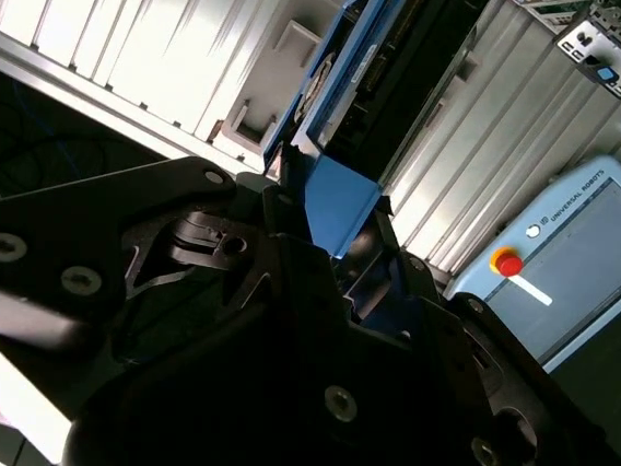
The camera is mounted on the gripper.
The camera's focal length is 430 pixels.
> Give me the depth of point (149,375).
0.062m
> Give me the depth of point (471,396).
0.080m
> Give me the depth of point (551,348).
0.625m
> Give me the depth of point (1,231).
0.066m
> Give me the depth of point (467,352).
0.091m
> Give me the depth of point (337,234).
0.130m
